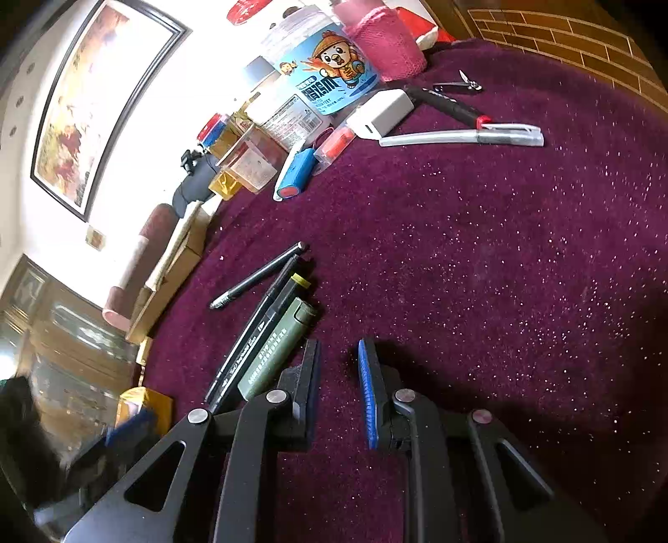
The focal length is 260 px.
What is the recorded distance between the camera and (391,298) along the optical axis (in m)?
0.136

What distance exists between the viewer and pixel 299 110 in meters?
0.291

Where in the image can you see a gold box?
(140, 404)

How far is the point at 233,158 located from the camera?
1.006 feet

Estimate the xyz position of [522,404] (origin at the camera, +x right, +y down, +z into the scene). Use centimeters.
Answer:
(7.2, 4.7, 7.1)

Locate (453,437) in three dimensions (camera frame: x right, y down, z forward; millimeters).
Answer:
(36, 48, 63)

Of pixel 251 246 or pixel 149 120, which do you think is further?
pixel 149 120

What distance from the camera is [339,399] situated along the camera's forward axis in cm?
12.5

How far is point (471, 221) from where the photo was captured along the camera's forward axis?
12.4 centimetres

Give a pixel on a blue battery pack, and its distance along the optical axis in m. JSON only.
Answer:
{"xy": [296, 171], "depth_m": 0.268}

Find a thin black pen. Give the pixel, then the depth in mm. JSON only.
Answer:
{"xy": [259, 276], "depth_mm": 229}

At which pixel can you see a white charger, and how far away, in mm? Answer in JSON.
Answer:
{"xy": [382, 112], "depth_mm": 201}

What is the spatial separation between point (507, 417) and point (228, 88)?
5.812 feet

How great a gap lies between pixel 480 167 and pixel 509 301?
93mm

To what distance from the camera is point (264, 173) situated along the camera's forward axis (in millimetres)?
333

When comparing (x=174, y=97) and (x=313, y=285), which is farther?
(x=174, y=97)

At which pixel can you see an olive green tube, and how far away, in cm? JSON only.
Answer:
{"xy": [277, 346], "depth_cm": 15.4}

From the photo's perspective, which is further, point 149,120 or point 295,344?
point 149,120

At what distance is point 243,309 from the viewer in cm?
23.1

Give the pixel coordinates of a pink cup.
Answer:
(382, 42)

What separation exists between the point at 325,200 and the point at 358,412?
0.181 meters

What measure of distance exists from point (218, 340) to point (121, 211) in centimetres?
228.6

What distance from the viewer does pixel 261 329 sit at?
167mm
